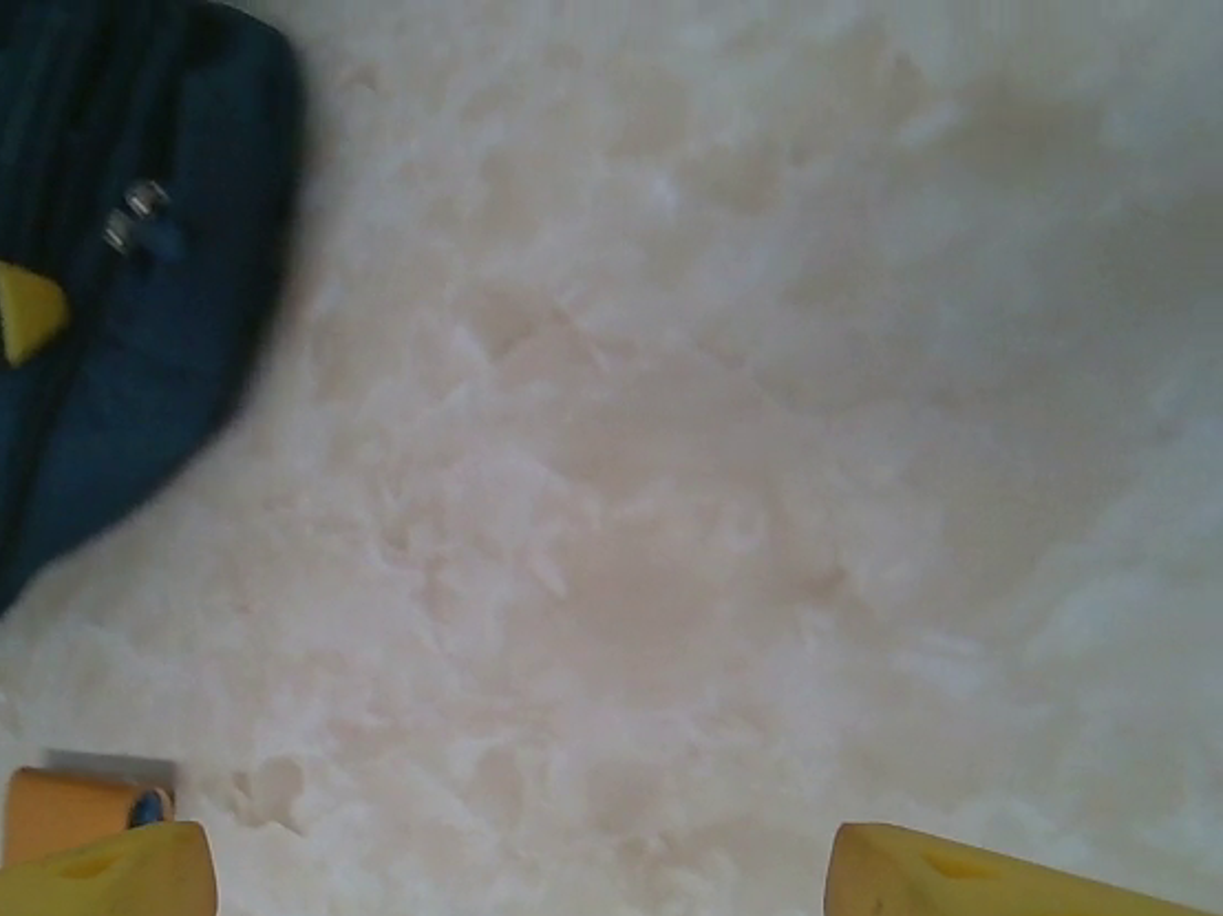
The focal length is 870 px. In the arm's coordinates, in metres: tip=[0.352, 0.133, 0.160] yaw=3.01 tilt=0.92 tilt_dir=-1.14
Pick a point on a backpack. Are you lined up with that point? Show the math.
Backpack: at (107, 144)
Where the gripper would land if lowered straight down: (872, 824)
Offset right in the image ~ -0.251 m
Offset up in the image ~ 0.266 m
Image right, in the arm's axes = (cos(yaw), sin(yaw)) = (cos(3.01), sin(3.01)) = (-0.991, 0.131)
Image up, in the arm's axes = (-sin(yaw), cos(yaw)) = (-0.131, -0.991)
Move = offset right * image right + offset up * image up = -0.251 * (-0.991, 0.131) + 0.266 * (-0.131, -0.991) = (0.214, -0.296) m
Target = tip + move = (0.352, 0.133) + (0.214, -0.296) = (0.566, -0.163) m
Length of the move = sqrt(0.214**2 + (-0.296)**2) = 0.365 m
Lined up (within 0.02 m)? 0.365 >= 0.02, so no
